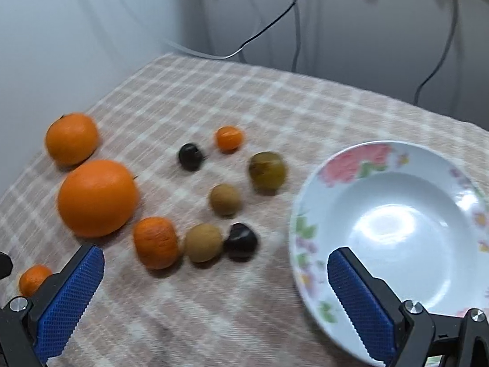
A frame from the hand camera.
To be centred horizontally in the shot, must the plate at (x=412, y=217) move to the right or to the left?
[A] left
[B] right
A
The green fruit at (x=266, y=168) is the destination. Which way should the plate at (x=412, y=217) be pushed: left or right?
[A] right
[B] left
B
